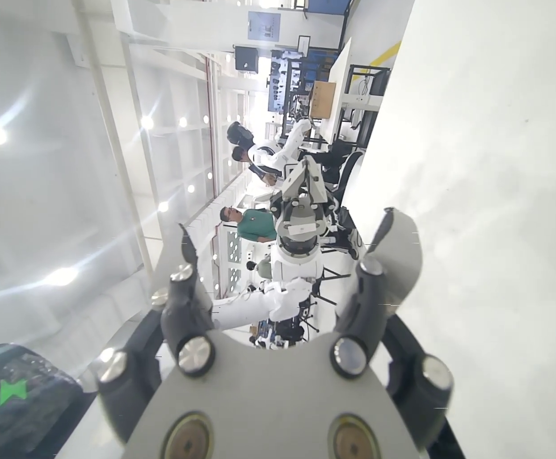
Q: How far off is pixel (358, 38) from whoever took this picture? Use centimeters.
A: Approx. 275.7cm
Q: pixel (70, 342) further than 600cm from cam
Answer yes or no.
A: No
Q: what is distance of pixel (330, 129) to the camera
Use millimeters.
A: Approx. 1439mm
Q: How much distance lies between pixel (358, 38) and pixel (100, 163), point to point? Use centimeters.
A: Approx. 502.7cm
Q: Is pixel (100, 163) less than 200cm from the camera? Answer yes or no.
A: No
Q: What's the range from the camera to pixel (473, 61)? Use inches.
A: Approx. 8.8in
